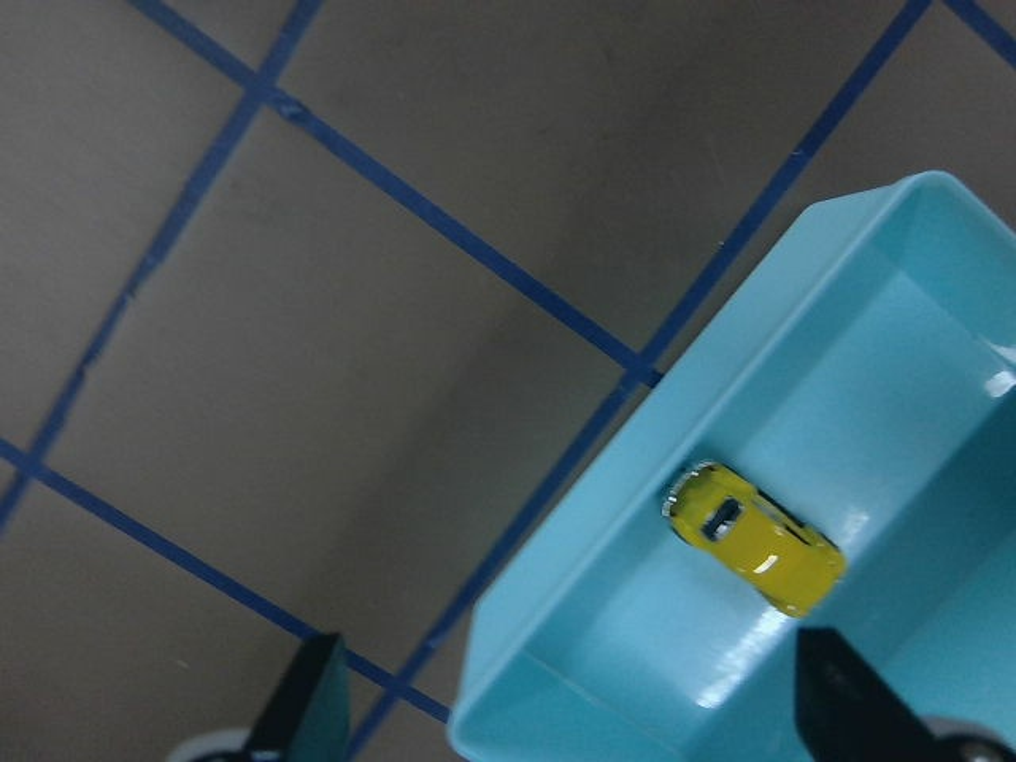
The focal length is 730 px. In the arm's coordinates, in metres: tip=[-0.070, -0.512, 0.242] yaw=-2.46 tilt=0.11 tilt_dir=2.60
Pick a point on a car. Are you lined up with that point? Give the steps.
Car: pixel (721, 515)
Going straight down, the gripper lands at: (518, 402)
Gap right in the picture: about 0.102 m
Gap up in the picture: about -0.054 m
Picture right, in the arm's axes = (cos(yaw), sin(yaw)) = (cos(-2.46), sin(-2.46)) = (-0.777, -0.630)
Picture up, in the arm's axes = (-sin(yaw), cos(yaw)) = (0.630, -0.777)
Move = gap right * picture right + gap up * picture up = 0.102 * (-0.777, -0.630) + (-0.054) * (0.630, -0.777) = (-0.113, -0.022) m
Target = tip + move = (-0.070, -0.512) + (-0.113, -0.022) = (-0.183, -0.534) m
Length of the move = sqrt((-0.113)^2 + (-0.022)^2) = 0.115 m
Lined up (within 0.02 m)? 0.115 >= 0.02, so no
